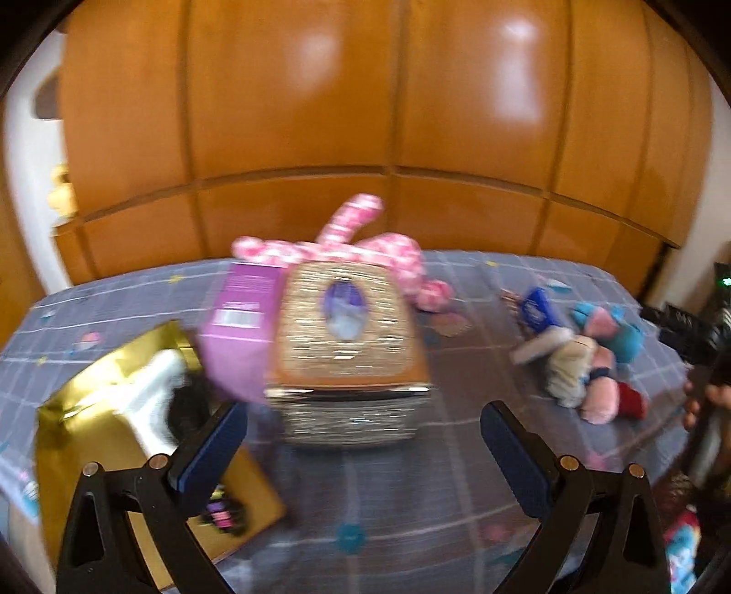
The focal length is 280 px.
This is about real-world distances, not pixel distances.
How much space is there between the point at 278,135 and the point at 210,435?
49.5cm

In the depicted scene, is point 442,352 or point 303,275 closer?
point 303,275

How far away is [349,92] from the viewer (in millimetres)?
364

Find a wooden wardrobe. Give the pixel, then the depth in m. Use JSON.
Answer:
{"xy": [365, 114], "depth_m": 0.394}

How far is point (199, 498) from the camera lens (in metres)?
0.062

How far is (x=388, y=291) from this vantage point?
265mm

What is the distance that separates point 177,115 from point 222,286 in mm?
404

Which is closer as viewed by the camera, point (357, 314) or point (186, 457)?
point (186, 457)

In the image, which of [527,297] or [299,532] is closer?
[299,532]

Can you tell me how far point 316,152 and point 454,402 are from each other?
0.455 meters

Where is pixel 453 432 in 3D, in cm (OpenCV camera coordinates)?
(9.4, 11.8, 26.4)

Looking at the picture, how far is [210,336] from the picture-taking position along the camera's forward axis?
0.691 ft

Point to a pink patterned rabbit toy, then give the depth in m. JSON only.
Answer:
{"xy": [361, 246], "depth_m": 0.318}

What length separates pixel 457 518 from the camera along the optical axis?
7.61 inches

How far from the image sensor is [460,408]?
289 mm

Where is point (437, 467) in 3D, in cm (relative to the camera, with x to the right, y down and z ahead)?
(7.0, 14.1, 23.4)

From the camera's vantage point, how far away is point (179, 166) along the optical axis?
0.396 metres

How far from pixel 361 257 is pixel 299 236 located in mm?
279

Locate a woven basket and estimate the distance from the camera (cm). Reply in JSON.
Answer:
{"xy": [352, 347], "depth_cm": 20.5}

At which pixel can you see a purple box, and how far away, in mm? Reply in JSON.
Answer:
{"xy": [242, 324], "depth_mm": 227}

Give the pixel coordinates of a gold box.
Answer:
(91,411)

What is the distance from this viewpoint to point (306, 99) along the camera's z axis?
14.29 inches
